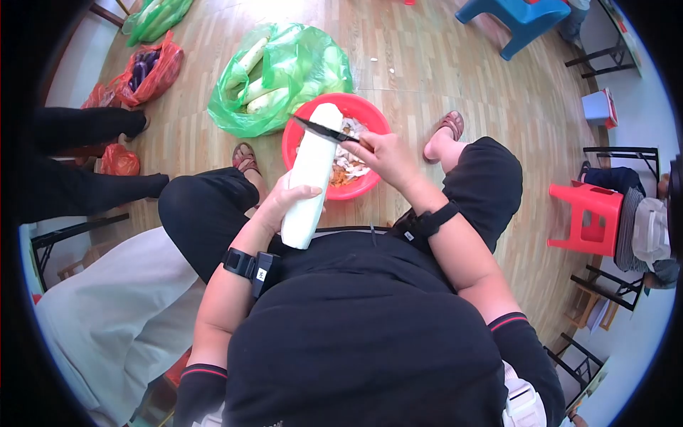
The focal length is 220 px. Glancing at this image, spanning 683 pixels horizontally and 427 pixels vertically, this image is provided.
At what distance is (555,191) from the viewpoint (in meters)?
0.839

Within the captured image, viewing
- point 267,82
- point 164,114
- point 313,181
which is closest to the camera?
point 313,181

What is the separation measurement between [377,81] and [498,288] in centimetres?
73.5

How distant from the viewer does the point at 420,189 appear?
0.315 m

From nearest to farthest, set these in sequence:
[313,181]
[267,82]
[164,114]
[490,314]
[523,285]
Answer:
[490,314] < [313,181] < [267,82] < [164,114] < [523,285]

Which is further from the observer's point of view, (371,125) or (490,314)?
(371,125)

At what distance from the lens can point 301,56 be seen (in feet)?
1.733

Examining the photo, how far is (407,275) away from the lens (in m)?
0.265

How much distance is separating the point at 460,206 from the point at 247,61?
2.658 feet

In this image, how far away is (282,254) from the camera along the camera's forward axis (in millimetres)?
332

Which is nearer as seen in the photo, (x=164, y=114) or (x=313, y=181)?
(x=313, y=181)

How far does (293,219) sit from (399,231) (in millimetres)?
184

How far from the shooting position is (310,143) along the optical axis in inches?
13.46

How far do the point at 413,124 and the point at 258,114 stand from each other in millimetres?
523

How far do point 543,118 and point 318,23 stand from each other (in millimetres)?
1211

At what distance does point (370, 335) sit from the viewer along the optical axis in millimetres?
163

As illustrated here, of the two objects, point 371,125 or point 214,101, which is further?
point 371,125

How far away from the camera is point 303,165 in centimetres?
33.9

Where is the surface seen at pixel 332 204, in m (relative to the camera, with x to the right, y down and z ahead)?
(-0.070, -0.016, 0.739)

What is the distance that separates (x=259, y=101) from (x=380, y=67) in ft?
1.470

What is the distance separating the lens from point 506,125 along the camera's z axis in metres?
0.761

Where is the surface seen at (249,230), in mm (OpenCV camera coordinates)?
(-157, 31, 307)

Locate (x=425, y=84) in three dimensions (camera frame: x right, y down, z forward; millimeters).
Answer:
(275, -474, 703)
